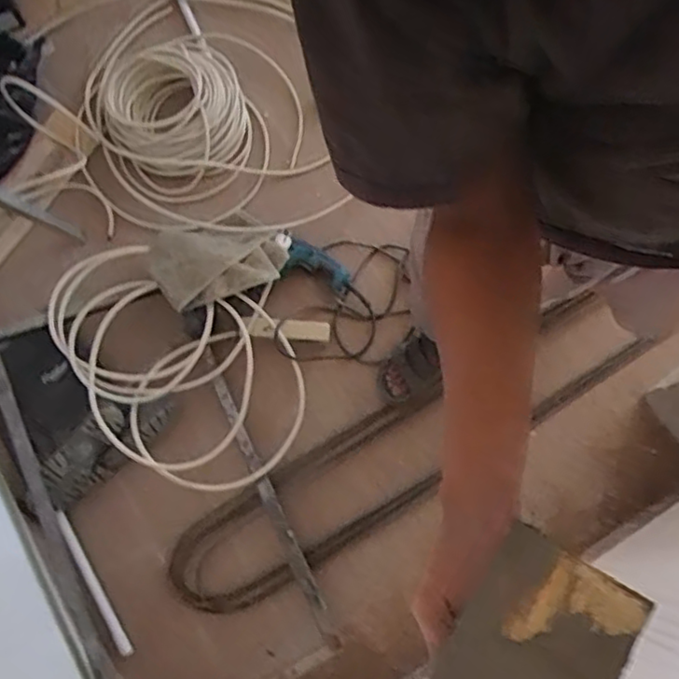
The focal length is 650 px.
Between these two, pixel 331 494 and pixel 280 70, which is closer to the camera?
pixel 331 494

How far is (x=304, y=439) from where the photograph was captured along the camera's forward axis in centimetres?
141.2

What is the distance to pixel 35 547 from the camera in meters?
1.267

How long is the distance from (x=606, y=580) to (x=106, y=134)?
5.208ft

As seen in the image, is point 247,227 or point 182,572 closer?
point 182,572

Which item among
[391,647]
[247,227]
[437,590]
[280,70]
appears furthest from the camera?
[280,70]

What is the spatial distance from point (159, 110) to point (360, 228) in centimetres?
59.7

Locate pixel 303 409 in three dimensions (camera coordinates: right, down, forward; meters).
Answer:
(-0.079, 0.155, 1.426)

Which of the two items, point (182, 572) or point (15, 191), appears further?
point (15, 191)

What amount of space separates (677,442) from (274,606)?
961 millimetres

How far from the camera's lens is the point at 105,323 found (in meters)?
1.366

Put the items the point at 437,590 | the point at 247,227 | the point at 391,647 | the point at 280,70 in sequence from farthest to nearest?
the point at 280,70 > the point at 247,227 > the point at 391,647 > the point at 437,590

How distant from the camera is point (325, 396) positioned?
145.1 cm

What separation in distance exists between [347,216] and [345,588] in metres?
0.832

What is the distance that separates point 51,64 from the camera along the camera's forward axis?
5.200 feet

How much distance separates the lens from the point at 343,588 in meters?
1.351

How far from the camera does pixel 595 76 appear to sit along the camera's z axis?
0.309 m

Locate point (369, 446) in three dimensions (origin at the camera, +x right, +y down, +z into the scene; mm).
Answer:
(68, 238, 1441)

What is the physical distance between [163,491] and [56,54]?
3.624ft

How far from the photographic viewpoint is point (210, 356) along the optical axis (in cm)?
140.9

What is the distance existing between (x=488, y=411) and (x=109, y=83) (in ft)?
4.935

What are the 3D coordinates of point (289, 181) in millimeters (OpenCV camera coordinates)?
(-121, -384, 1568)

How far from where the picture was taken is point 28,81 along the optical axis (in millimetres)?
1531
